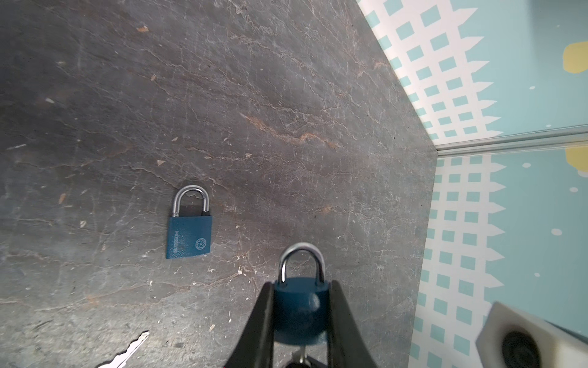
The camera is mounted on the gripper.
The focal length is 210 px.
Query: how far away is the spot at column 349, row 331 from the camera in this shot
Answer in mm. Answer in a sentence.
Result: The camera sees the spot at column 349, row 331 at a depth of 65 millimetres.
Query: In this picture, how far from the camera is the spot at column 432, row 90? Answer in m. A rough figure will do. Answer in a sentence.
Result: From the lens, the spot at column 432, row 90 is about 0.55 metres away.
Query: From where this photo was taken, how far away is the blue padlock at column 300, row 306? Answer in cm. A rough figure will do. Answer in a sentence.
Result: The distance between the lens and the blue padlock at column 300, row 306 is 8 centimetres.
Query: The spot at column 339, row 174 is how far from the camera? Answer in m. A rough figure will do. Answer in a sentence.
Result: The camera sees the spot at column 339, row 174 at a depth of 0.35 metres.
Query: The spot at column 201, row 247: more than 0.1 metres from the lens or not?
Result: Yes.
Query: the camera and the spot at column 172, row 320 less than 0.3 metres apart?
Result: Yes.
